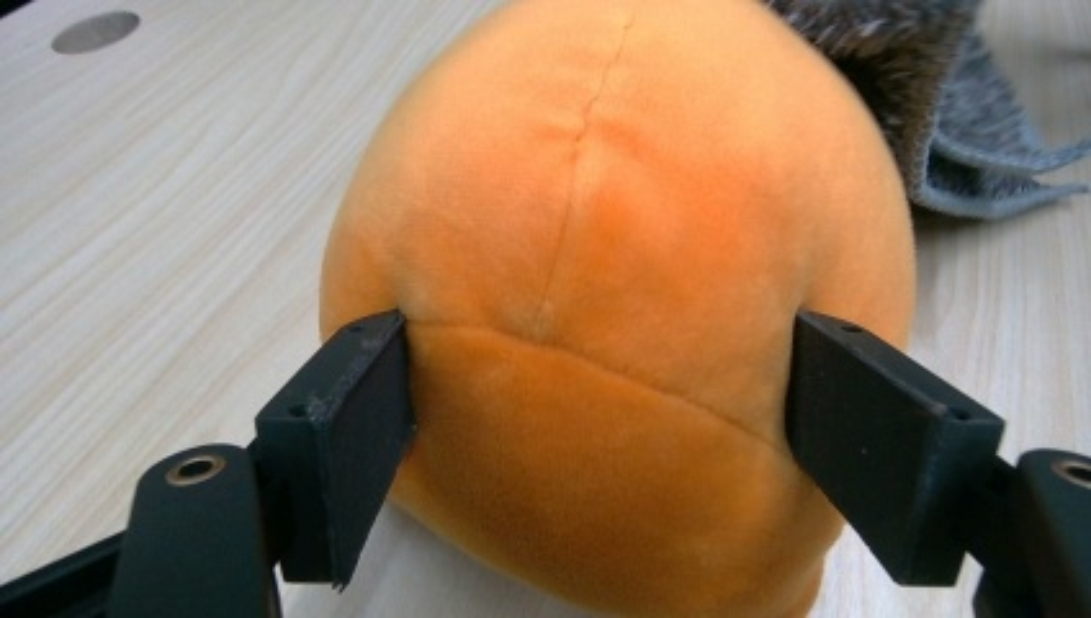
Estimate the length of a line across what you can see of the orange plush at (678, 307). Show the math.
True size ≈ 10.9 cm
Endpoints: (322, 307), (909, 307)
Size in the image = 909 - 322 = 587 px
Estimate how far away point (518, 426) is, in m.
0.087
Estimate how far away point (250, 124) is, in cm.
26.1
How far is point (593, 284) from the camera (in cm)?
8.1
